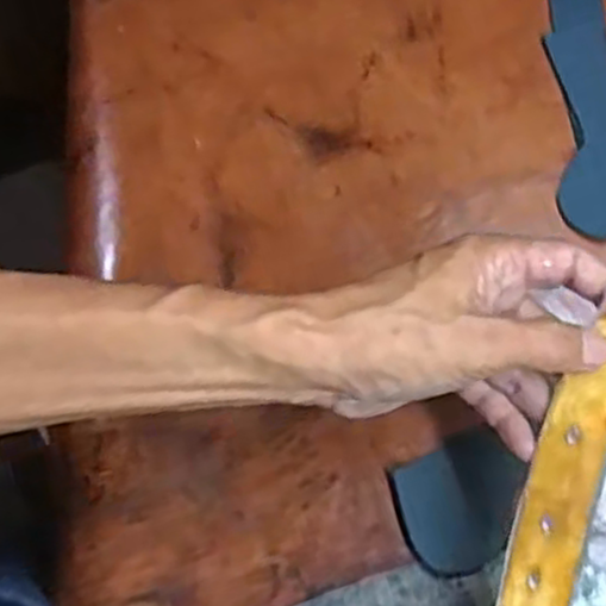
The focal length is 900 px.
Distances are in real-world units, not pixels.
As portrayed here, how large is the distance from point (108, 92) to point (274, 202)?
0.391ft

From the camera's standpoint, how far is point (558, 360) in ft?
1.159

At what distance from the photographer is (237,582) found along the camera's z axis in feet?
1.501

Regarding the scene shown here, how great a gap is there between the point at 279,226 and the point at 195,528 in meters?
0.164

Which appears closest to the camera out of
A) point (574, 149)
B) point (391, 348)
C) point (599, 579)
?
point (391, 348)

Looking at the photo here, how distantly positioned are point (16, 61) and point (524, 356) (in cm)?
127.6

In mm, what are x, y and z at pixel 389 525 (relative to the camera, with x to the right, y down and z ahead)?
(44, 110, 456)

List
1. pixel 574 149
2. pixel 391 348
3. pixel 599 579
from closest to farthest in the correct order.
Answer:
1. pixel 391 348
2. pixel 599 579
3. pixel 574 149

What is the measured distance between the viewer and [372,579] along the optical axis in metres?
0.451

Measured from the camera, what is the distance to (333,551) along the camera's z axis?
45.7 cm

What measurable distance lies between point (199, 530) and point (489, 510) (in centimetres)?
14.5

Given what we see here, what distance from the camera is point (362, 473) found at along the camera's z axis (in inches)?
18.29

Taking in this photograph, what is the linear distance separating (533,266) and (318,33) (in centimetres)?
23.9

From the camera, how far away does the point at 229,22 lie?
21.38 inches

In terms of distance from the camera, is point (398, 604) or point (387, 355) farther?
point (398, 604)

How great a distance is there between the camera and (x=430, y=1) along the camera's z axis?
53.0 centimetres

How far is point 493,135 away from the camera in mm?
504

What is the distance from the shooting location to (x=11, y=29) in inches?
56.24

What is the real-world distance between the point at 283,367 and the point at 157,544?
163mm

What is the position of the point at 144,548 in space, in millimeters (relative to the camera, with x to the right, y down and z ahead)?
(-77, 120, 468)

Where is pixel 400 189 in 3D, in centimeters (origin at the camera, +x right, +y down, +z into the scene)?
(5.5, -6.4, 50.4)

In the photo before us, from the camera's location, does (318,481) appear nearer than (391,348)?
No

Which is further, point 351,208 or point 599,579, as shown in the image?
point 351,208
